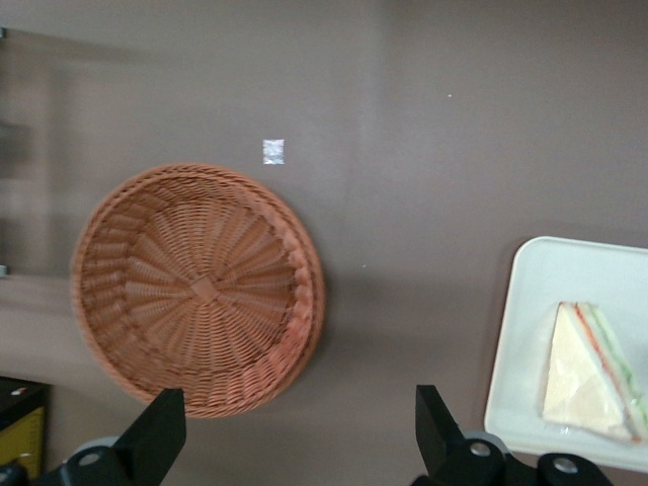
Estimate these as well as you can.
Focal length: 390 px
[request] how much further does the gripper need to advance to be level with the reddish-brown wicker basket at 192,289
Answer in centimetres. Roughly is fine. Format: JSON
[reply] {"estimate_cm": 32}
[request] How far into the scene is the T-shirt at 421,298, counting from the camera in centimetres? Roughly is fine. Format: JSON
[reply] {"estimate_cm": null}
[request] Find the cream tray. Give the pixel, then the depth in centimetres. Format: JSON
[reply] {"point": [527, 334], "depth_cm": 47}
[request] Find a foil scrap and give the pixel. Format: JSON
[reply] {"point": [273, 151]}
